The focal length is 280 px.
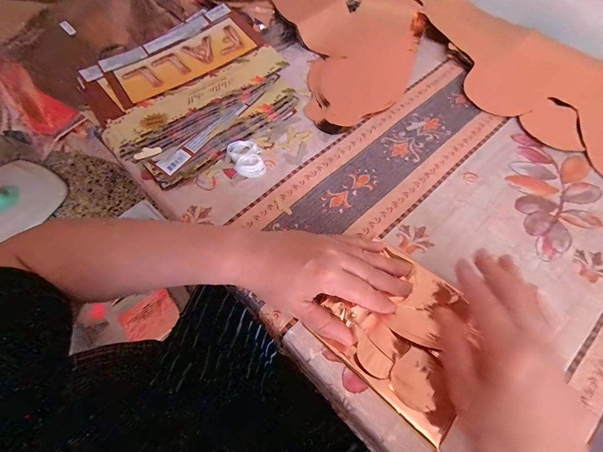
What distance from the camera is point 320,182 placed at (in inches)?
13.08

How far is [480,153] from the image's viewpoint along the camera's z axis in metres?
0.35

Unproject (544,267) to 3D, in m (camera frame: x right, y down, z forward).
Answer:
(0.240, 0.041, 0.282)

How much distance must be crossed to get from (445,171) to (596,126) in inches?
8.10

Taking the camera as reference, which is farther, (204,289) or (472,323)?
(204,289)

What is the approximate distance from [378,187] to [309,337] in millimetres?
181

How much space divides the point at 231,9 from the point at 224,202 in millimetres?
289

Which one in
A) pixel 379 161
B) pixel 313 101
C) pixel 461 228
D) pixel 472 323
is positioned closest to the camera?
pixel 472 323

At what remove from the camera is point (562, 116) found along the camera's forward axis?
36.4 centimetres

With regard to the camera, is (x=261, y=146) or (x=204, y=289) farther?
(x=204, y=289)

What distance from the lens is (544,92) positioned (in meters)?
0.38

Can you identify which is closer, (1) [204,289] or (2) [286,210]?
(2) [286,210]

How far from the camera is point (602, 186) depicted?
1.059 feet

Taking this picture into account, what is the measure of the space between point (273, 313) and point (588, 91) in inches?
19.91

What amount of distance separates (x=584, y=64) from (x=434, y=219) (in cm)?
35.6

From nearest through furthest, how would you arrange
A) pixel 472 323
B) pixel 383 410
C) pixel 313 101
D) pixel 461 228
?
1. pixel 472 323
2. pixel 383 410
3. pixel 461 228
4. pixel 313 101

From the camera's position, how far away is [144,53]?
369mm

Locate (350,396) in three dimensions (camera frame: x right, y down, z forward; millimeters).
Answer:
(41, 142, 237)

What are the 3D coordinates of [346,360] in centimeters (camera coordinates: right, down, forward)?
(3.9, 11.6, 24.6)

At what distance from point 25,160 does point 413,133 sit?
4.469 feet

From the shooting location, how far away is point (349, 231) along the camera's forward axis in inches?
11.90

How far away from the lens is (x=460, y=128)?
36.3 centimetres

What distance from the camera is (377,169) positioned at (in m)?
0.34
